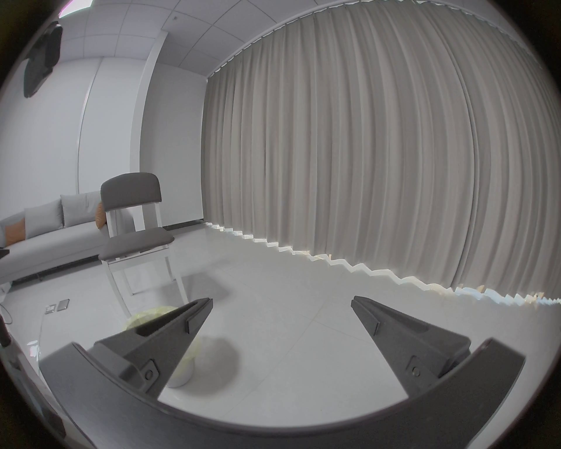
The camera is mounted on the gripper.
If I'm looking through this camera, how far away is the surface at x=158, y=120, in mm? No need to be exact.
About 1699 mm from the camera.
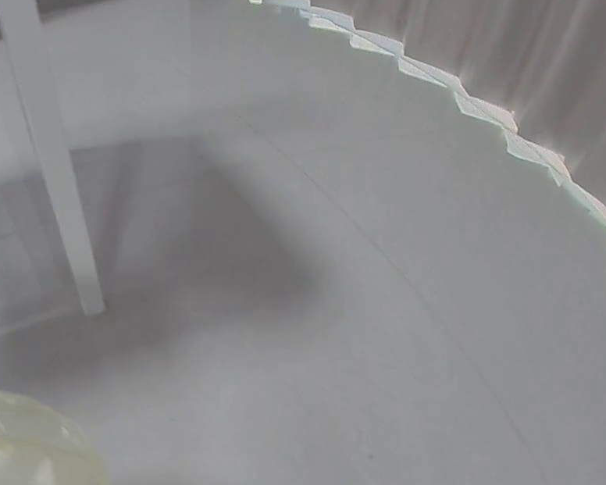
If I'm looking through this camera, how far away is the surface at x=194, y=352, in mm? No need to be exact.
About 426 mm from the camera.
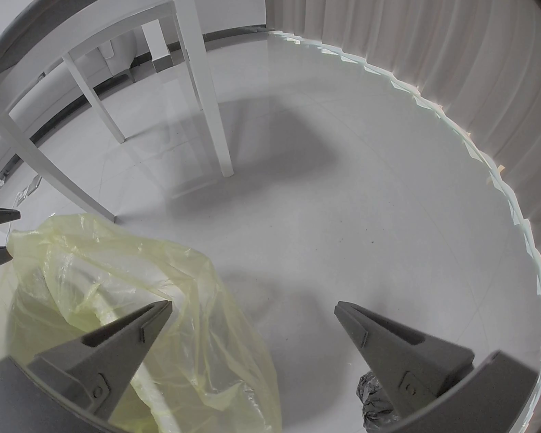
If I'm looking through this camera, how far away is the surface at x=123, y=207, in mm? No need to be exact.
About 369 mm from the camera.
